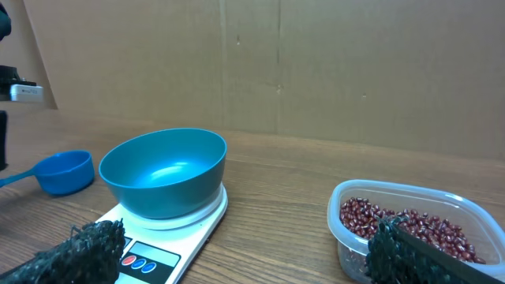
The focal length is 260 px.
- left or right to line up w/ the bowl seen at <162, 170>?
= left
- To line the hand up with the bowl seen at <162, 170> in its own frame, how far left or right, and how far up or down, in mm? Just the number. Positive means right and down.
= (-147, 148)
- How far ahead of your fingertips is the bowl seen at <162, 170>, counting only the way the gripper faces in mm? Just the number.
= 289
